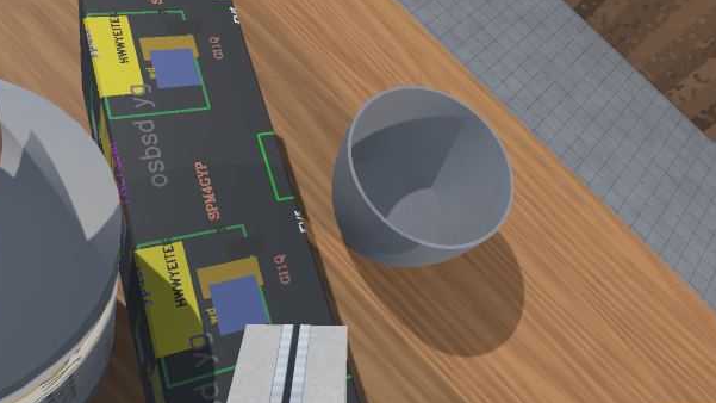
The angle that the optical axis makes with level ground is 58 deg.
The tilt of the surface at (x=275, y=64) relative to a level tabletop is 0 deg.
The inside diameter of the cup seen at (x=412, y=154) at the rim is 5.7 centimeters.
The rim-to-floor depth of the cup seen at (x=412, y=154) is 3.8 centimeters.
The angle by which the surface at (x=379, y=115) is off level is 83 deg.
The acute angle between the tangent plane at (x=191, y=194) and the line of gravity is 90 deg.
